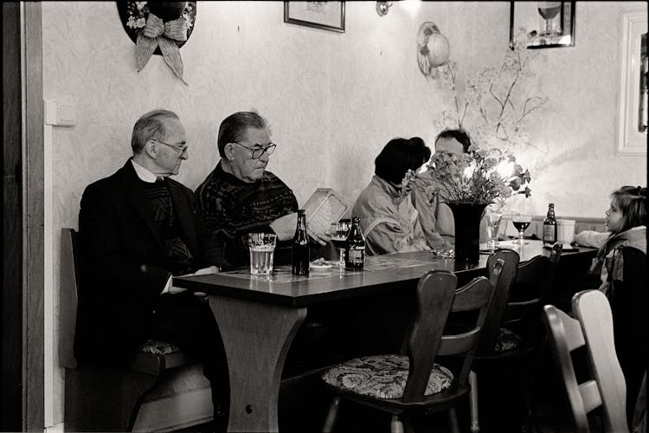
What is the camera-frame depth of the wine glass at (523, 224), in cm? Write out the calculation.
Edges: (527, 197), (520, 245)
Real span parallel to the image plane ~ 36.7 cm
Span in the image = sqrt((527 - 520)**2 + (245 - 197)**2) = 49 px
Focal length ~ 760 px
Distance = focal length * real span / span in the image = 760 * 36.7 / 49 = 569.2 cm
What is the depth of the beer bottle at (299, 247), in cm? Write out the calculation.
Edges: (301, 209), (300, 276)
Real span parallel to the image plane ~ 24.7 cm
Span in the image = sqrt((301 - 300)**2 + (276 - 209)**2) = 67 px
Distance = focal length * real span / span in the image = 760 * 24.7 / 67 = 280.2 cm
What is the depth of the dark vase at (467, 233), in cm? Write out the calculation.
Edges: (467, 202), (464, 264)
Real span parallel to the image plane ~ 27.7 cm
Span in the image = sqrt((467 - 464)**2 + (264 - 202)**2) = 62 px
Distance = focal length * real span / span in the image = 760 * 27.7 / 62 = 339.5 cm
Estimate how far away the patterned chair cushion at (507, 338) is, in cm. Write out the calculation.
Edges: (495, 340), (521, 340)
Real span parallel to the image plane ~ 11.1 cm
Span in the image = 521 - 495 = 26 px
Distance = focal length * real span / span in the image = 760 * 11.1 / 26 = 324.5 cm
